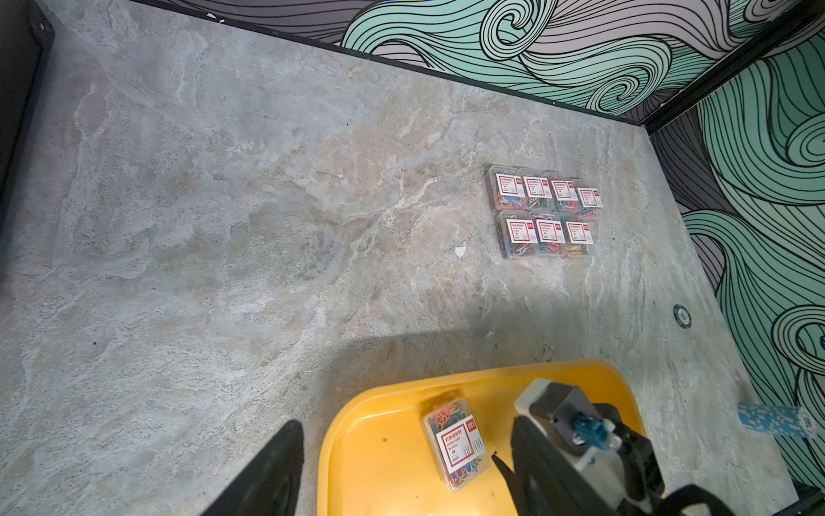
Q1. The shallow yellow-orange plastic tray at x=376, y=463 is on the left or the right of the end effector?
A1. left

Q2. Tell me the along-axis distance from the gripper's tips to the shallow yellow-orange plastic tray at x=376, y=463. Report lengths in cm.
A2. around 11.1 centimetres

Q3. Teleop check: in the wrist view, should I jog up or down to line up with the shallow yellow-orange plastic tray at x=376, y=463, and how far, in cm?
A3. 20.9 centimetres down

